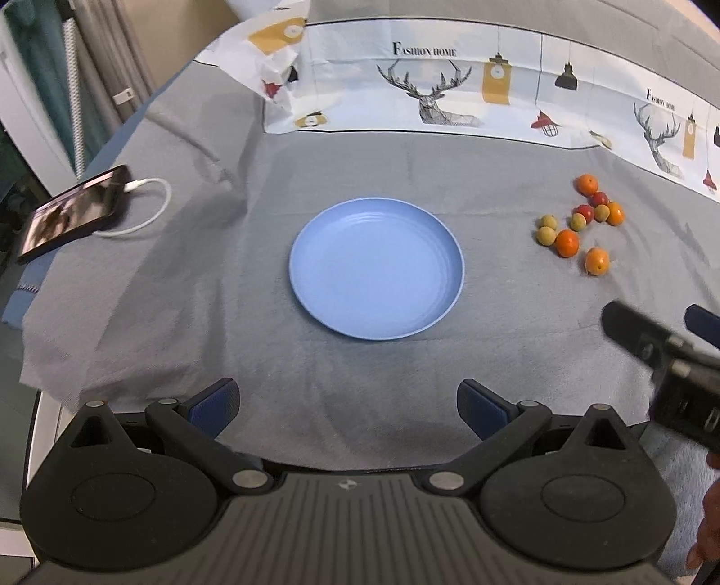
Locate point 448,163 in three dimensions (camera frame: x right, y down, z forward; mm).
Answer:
(156, -219, 489)

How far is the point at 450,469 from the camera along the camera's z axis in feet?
0.207

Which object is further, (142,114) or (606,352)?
(142,114)

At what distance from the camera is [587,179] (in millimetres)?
430

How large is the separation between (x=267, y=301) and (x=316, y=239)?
0.095m

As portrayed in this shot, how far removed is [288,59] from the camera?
511 millimetres

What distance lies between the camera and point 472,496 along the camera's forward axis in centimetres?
5.7

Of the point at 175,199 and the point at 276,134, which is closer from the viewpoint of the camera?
the point at 175,199

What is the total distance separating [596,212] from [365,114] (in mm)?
448

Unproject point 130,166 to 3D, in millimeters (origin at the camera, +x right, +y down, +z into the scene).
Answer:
(-233, -141, 277)

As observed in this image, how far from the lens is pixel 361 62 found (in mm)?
546

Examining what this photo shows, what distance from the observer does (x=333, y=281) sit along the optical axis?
1.241 ft

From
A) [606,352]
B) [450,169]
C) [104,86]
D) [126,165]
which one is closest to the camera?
[126,165]

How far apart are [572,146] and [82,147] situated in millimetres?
1014

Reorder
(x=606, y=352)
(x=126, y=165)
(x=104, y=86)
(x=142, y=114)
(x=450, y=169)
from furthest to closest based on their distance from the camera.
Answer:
(x=104, y=86), (x=450, y=169), (x=142, y=114), (x=606, y=352), (x=126, y=165)

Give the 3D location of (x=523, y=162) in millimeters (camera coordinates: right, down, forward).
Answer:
(296, -238, 488)

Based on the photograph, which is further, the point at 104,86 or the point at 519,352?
the point at 104,86

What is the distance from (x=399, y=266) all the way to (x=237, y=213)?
22.6cm

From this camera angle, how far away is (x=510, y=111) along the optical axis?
55.8 centimetres

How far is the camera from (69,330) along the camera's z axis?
0.658 ft

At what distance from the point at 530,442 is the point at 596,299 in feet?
1.284

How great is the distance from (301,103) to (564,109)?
1.885 ft

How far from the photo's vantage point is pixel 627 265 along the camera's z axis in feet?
1.222
